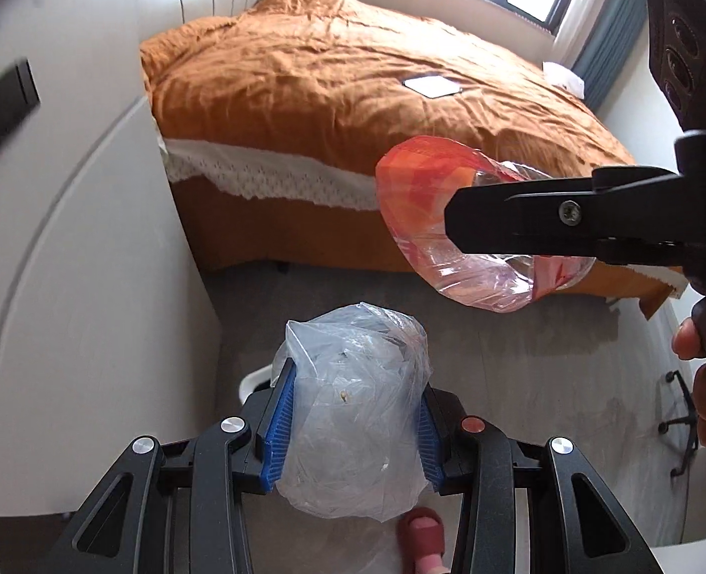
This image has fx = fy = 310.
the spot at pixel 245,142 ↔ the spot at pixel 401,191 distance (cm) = 40.1
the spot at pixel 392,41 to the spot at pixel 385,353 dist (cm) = 98.9
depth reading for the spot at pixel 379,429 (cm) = 10.2
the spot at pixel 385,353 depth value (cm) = 11.4
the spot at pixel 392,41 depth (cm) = 71.3
